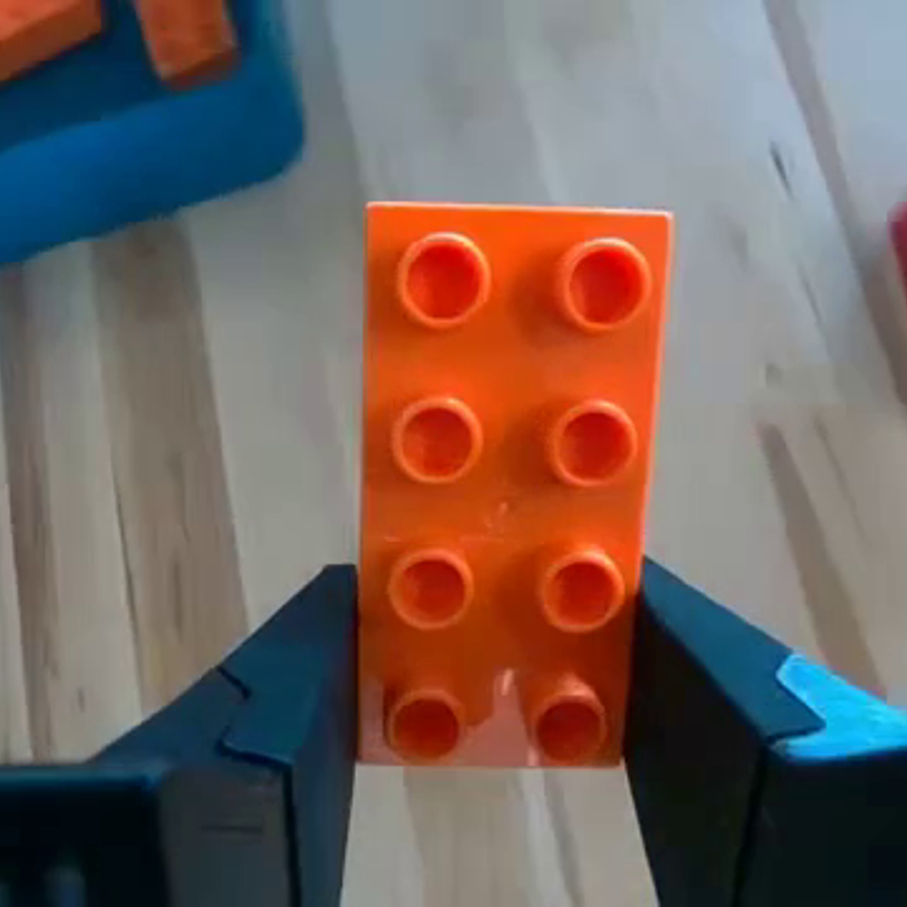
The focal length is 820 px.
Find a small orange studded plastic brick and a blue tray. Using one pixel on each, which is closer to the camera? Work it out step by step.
Small orange studded plastic brick: at (515, 290), depth: about 8.1 cm
Blue tray: at (49, 162), depth: about 26.9 cm
Depths: 8.1 < 26.9
Closer to the camera: small orange studded plastic brick
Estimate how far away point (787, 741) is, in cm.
6.1
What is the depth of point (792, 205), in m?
0.28
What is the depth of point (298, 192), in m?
0.31
